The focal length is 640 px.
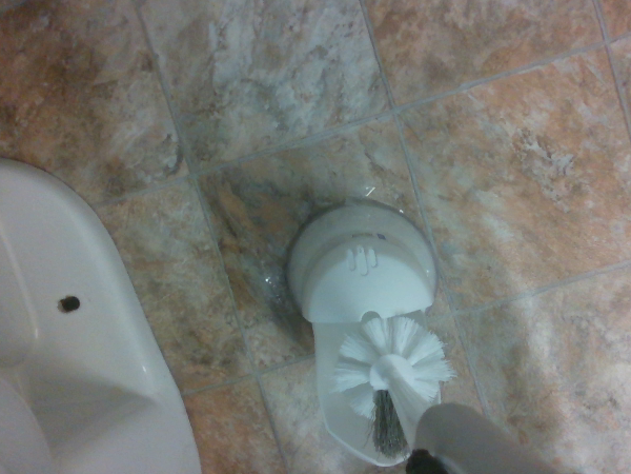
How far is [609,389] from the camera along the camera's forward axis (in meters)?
0.602

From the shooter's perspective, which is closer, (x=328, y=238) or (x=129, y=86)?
(x=328, y=238)

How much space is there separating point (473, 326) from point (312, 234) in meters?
0.177

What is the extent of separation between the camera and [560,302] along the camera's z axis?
59.6 centimetres

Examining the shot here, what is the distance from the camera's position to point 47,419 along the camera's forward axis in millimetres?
570

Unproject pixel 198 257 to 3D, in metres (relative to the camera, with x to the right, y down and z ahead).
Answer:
(-0.112, 0.020, 0.611)

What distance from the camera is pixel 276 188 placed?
601 millimetres

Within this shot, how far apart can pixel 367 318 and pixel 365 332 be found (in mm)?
20

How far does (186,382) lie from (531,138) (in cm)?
39.8

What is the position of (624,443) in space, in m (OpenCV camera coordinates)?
(0.290, 0.194, 0.607)

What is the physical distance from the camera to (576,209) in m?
0.588

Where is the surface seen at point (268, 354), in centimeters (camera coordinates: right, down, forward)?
(-4.5, 11.3, 61.6)

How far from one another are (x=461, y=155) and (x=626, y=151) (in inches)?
5.78

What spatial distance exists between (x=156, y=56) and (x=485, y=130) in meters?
0.311

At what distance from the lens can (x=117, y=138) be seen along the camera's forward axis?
60.2 centimetres

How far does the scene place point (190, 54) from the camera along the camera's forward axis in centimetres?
59.1

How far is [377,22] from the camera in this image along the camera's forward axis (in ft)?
1.904

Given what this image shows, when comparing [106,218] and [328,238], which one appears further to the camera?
[106,218]

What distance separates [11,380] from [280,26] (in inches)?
16.25

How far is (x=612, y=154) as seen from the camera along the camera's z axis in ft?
1.909
